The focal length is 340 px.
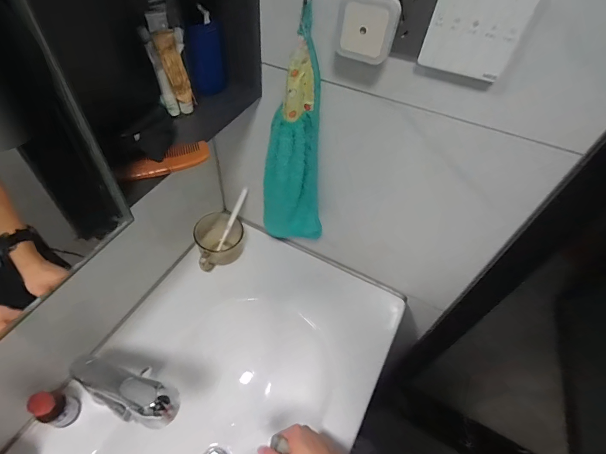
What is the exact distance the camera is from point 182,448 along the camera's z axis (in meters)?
0.66

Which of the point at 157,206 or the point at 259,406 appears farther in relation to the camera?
the point at 157,206

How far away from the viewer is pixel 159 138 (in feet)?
1.41

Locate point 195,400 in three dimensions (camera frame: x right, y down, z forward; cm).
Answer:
(-22.4, 35.8, 69.0)

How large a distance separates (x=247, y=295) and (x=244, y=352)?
122mm

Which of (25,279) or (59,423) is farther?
(25,279)

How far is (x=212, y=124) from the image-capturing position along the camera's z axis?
0.49m

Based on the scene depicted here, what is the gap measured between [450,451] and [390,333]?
99.3 cm

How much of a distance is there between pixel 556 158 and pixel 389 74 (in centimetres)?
21.6

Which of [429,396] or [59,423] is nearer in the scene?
[59,423]

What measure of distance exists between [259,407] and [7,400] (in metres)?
0.44

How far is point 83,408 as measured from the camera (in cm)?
55.3

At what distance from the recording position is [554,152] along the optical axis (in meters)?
0.42

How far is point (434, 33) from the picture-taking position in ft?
1.26

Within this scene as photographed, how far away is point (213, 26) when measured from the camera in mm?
476

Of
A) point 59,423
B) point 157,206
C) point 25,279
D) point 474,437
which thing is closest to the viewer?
point 59,423

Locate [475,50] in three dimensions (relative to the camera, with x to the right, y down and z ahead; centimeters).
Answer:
(17.8, -18.4, 37.7)

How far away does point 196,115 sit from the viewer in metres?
0.49

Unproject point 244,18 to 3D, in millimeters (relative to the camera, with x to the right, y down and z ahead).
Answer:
(-84, -289, 471)

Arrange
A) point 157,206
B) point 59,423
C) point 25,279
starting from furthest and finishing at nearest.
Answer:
point 157,206, point 25,279, point 59,423

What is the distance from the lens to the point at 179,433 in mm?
661

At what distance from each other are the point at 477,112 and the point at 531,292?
1.16 metres

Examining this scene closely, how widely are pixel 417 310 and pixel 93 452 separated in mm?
670
